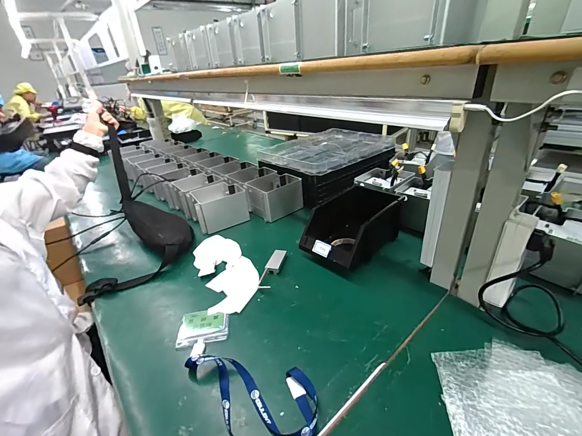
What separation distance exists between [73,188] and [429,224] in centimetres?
93.5

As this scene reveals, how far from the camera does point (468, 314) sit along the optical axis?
1.727 feet

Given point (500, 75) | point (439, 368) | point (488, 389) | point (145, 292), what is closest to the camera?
point (500, 75)

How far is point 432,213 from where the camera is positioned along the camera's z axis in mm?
538

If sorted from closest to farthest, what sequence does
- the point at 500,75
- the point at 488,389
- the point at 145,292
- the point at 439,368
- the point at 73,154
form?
1. the point at 500,75
2. the point at 488,389
3. the point at 439,368
4. the point at 145,292
5. the point at 73,154

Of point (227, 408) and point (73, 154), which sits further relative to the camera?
point (73, 154)

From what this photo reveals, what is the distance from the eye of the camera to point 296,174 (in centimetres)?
95.2

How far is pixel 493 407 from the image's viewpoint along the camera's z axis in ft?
1.23

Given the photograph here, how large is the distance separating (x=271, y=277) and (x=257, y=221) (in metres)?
0.29

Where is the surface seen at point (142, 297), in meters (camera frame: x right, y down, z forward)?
(-0.336, 0.181, 0.630)

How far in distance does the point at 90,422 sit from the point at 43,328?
0.749 feet

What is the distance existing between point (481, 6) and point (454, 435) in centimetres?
58.0

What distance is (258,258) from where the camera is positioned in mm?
726

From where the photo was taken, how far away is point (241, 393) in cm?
43.4

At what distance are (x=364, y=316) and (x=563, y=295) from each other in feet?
1.33

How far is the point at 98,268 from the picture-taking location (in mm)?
725

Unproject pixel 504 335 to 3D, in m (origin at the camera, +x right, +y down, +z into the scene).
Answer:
(0.373, 0.206, 0.485)

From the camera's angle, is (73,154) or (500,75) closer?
(500,75)

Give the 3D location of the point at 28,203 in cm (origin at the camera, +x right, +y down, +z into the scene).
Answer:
(-67.3, -3.7, 71.2)

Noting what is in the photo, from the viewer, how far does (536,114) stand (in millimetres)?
379

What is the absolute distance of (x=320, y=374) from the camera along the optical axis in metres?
0.45

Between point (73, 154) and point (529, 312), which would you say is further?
point (73, 154)

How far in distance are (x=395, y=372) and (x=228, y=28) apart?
0.83 metres
